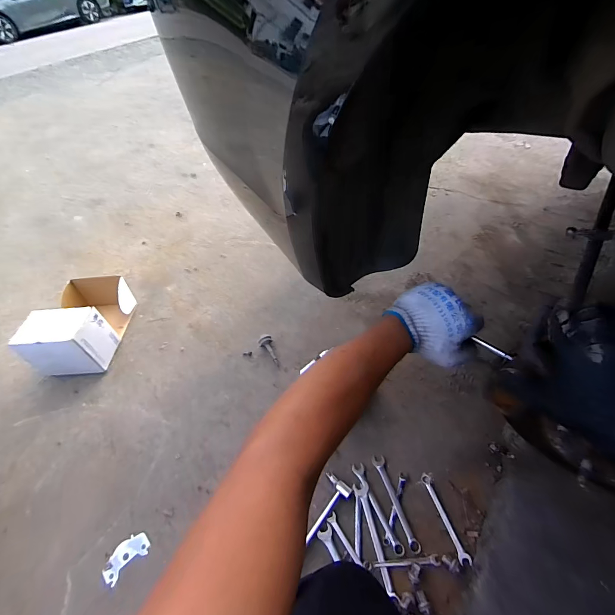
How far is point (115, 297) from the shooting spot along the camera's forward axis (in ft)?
3.98

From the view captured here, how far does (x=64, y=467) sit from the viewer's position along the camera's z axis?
0.93 meters

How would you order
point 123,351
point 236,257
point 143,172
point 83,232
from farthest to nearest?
point 143,172 > point 83,232 > point 236,257 > point 123,351

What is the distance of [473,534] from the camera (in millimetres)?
721

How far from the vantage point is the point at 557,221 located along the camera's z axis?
4.608 feet

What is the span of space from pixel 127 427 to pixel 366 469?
692mm

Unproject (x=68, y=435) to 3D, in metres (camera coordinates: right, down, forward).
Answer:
(-0.731, 0.391, 1.015)

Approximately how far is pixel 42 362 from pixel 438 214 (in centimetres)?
176.5

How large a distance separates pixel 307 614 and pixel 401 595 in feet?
1.57

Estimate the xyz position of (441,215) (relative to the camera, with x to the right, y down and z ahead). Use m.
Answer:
(0.676, -0.465, 1.678)

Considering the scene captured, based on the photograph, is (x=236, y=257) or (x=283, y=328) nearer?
(x=283, y=328)

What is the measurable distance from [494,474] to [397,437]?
0.770 ft

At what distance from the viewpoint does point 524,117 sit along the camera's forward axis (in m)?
0.45

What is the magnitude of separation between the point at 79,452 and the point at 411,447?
0.92 meters

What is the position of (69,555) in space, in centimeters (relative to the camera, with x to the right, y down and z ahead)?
(-56.7, 58.9, 79.1)

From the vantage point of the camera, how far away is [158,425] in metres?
0.97

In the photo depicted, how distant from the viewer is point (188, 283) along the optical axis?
4.489 ft

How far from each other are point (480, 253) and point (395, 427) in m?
0.82

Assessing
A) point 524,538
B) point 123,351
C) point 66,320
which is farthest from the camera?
point 123,351

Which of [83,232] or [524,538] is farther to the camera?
[83,232]

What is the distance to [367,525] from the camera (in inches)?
29.74

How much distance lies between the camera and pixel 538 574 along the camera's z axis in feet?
2.02

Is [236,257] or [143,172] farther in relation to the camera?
[143,172]
